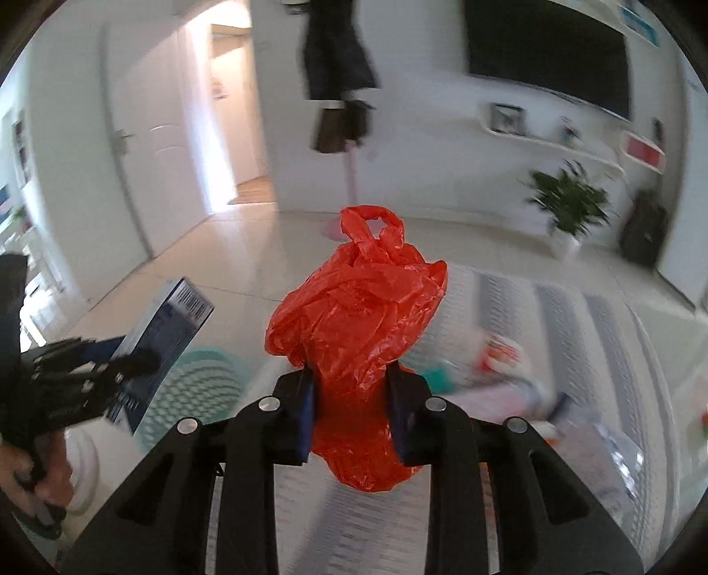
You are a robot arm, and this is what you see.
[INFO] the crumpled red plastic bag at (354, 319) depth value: 0.101 m
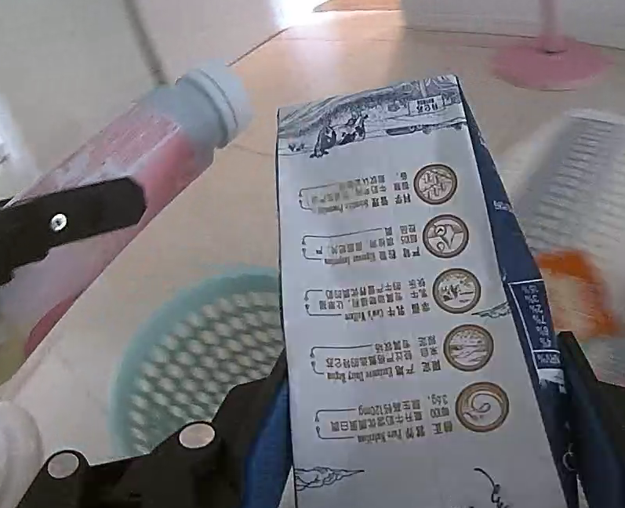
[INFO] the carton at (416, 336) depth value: 0.101 m
